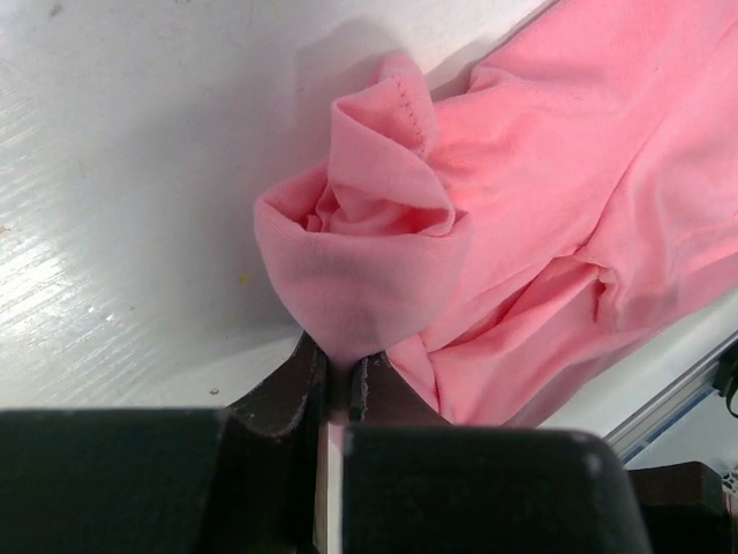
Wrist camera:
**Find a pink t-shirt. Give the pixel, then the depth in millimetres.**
554,173, 157 millimetres

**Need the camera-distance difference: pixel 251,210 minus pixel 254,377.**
-33 millimetres.

